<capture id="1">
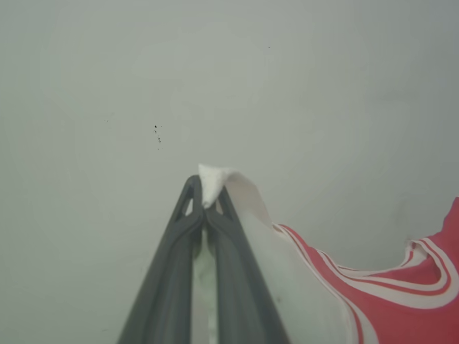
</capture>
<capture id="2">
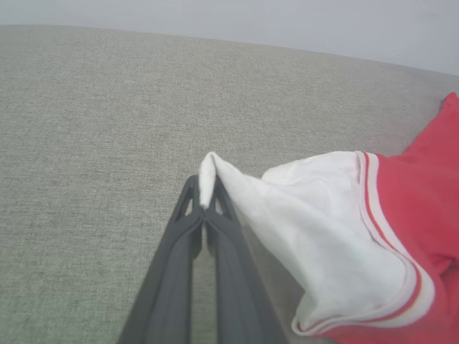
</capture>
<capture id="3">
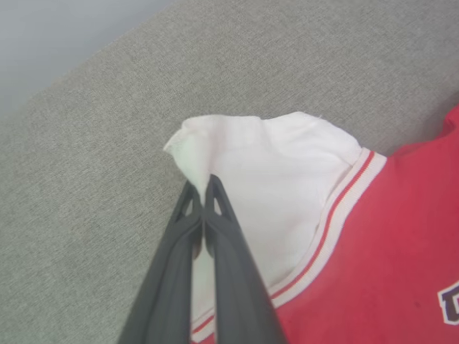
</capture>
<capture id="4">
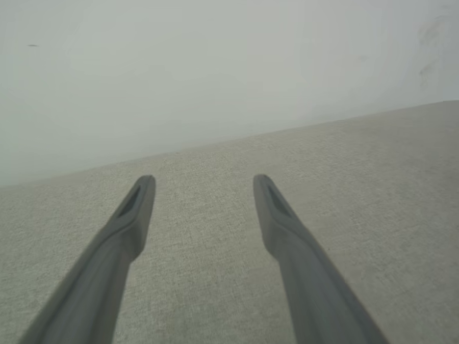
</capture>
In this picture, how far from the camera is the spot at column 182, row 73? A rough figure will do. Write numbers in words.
Four hundred sixty-three millimetres
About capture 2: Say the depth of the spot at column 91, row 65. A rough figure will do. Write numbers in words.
Two hundred sixty-eight millimetres
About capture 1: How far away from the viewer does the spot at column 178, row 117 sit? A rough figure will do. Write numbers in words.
Five hundred six millimetres
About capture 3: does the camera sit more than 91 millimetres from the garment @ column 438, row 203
Yes
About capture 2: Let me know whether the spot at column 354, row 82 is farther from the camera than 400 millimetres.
No
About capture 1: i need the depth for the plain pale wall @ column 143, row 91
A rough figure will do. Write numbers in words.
Four hundred eighty-seven millimetres
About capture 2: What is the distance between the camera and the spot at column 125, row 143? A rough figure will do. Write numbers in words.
One hundred ninety-five millimetres
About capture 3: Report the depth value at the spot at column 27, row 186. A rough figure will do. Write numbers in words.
One hundred eighty-eight millimetres
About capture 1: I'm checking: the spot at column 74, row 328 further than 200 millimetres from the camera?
Yes
